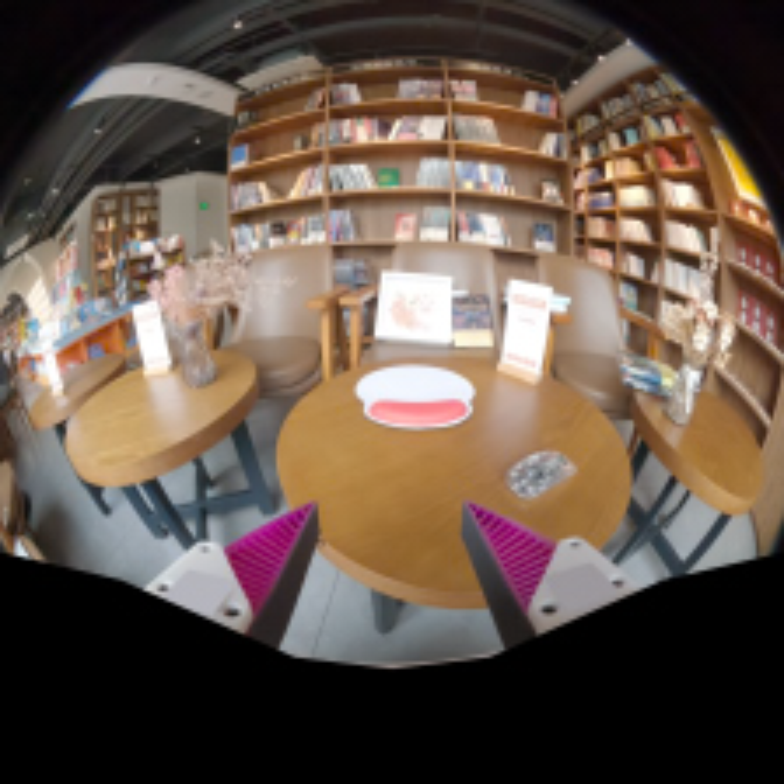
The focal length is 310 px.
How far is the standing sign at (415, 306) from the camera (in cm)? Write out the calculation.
True size ≈ 28.4 cm
Endpoints: (379, 306), (449, 306)
Apparent size = 449 - 379 = 70 px
Depth = focal length · true size / apparent size = 310 · 28.4 / 70 = 125.8 cm
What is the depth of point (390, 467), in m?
0.417
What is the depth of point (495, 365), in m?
0.736
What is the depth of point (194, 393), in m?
0.591
